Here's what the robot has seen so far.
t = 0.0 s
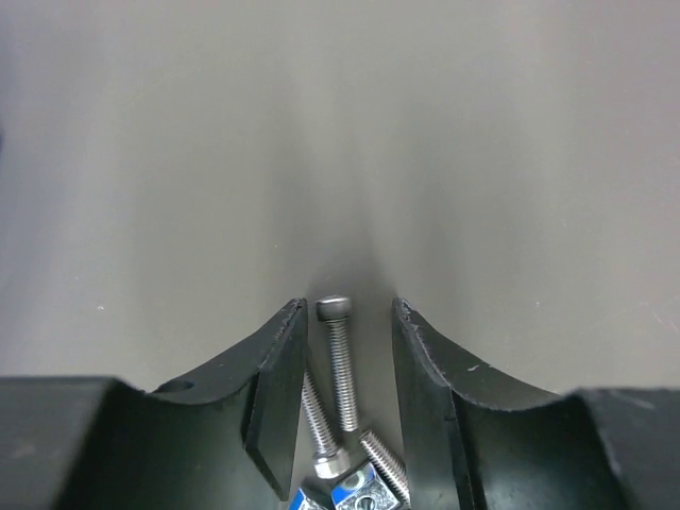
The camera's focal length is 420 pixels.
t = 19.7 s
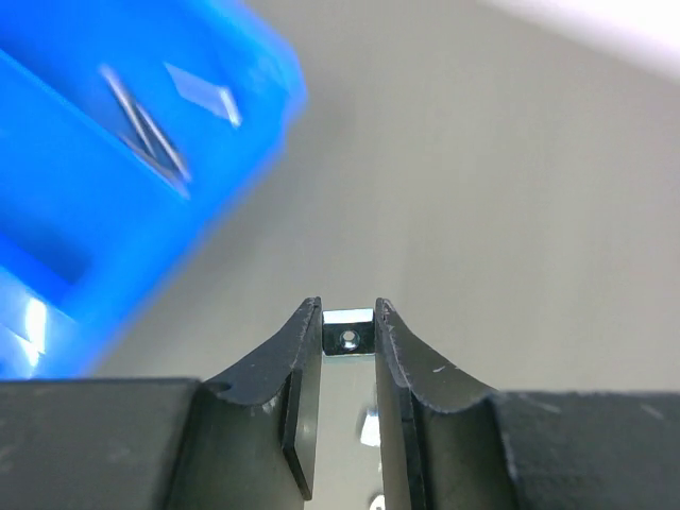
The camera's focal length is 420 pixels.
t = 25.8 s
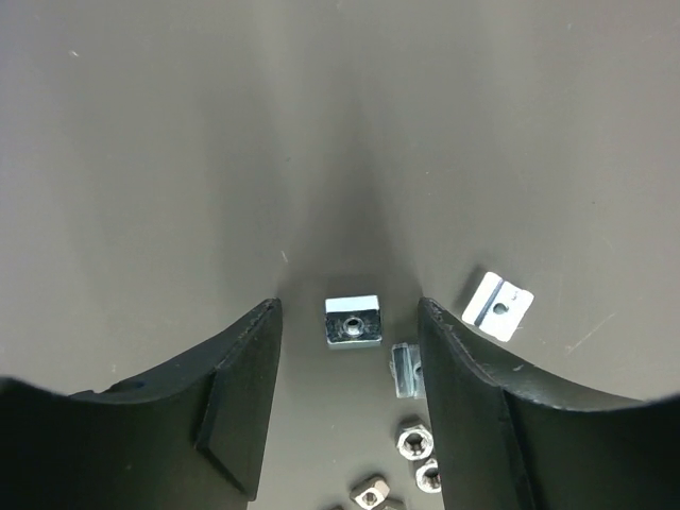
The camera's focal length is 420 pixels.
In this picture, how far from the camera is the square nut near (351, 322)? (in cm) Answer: approx. 14.7 centimeters
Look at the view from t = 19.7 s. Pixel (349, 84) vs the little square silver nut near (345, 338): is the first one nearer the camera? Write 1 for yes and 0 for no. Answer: 0
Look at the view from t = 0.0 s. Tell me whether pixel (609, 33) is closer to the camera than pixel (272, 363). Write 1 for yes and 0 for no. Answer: 0
